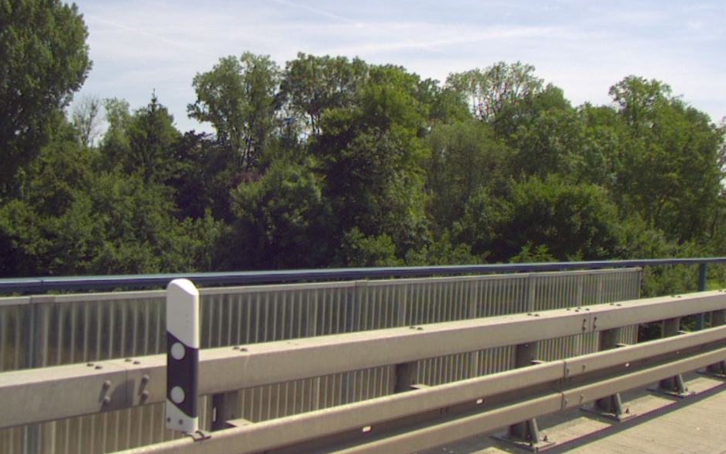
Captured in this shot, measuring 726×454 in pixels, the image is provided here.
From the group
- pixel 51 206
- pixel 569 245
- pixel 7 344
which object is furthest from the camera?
pixel 51 206

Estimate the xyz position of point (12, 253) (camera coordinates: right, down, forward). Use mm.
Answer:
(-31946, 2312, 66223)

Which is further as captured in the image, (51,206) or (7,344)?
(51,206)

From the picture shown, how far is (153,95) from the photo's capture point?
77.2 meters

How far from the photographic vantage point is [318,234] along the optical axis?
62.1 m

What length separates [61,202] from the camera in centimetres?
6919

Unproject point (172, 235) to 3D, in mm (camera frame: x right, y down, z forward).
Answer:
(-16392, 669, 64981)

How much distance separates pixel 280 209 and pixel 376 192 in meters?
7.73

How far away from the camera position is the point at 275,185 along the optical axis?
63.6 m

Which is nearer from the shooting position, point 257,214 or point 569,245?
point 569,245

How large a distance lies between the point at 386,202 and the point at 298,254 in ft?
34.0

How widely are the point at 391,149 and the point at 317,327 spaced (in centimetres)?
6173

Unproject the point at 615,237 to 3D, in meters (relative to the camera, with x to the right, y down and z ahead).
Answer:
(17.57, 0.76, 59.83)

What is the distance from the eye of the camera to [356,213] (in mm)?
63284

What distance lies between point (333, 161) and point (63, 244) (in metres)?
23.0

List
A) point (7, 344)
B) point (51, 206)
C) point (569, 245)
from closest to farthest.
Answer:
point (569, 245), point (7, 344), point (51, 206)

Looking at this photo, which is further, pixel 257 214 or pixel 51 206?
pixel 51 206

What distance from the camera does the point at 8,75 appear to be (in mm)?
72376

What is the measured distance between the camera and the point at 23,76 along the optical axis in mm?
72016

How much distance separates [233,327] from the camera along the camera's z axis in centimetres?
444

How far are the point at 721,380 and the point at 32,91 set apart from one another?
77.3 metres

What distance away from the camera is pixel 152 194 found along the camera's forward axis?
248ft

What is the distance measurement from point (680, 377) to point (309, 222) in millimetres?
54046
